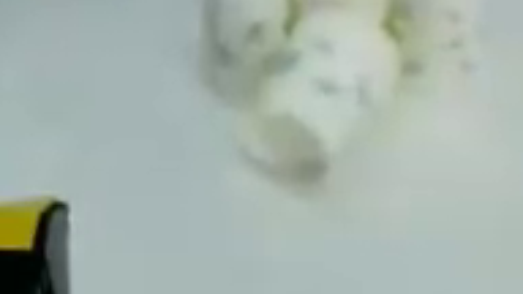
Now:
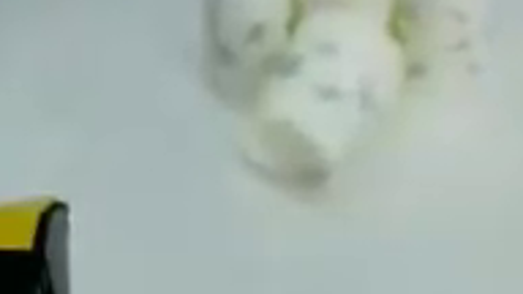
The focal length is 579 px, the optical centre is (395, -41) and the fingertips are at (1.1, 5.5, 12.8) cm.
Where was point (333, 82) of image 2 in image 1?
[331, 78]
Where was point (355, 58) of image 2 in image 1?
[351, 56]
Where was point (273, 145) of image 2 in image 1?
[273, 139]
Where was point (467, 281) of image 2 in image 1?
[463, 271]
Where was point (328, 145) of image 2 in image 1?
[327, 138]
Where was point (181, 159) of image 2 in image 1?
[180, 155]
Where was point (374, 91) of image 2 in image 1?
[370, 88]
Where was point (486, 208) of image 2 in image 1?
[480, 201]
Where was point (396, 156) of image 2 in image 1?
[391, 154]
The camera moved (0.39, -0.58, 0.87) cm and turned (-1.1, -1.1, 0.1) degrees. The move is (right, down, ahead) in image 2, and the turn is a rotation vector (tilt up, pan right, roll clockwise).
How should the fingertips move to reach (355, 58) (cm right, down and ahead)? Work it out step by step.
In image 1: (351, 56)
Lens distortion: small
With the camera's turn undone = (351, 56) rotated by (1.1, 1.1, -0.1) degrees = (362, 45)
Parallax in y = 45 - 58 = -13 px
Pixels from centre = 45 - (-41) = 86 px
Depth = (focal length * move down - pixels from centre * move ahead) / parallax = (579 * (-0.58) - 86 * 0.87) / (-13) = (-335.82 - 74.82) / (-13) = -410.64 / (-13) = 31.6 cm
Right of the camera = (x - centre x) * depth / focal length = (355 - 395) * 31.6 / 579 = -2.2 cm
Down from the camera = (y - centre y) * depth / focal length = (58 - (-41)) * 31.6 / 579 = 5.4 cm
Offset = (right, down, depth) - fingertips = (-2.2, 5.4, 31.6) - (1.1, 5.5, 12.8) = (-3.3, -0.1, 18.8) cm
Between the fingers? no
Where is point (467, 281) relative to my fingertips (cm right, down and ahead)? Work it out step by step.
In image 1: (463, 271)
Lens distortion: too large to triangulate
Depth ~ 23.7 cm
Right of the camera ~ 3.3 cm
Down from the camera ~ 15.0 cm
Offset = (right, down, depth) - fingertips = (3.3, 15.0, 23.7) - (1.1, 5.5, 12.8) = (2.2, 9.5, 10.9) cm
Between the fingers? no
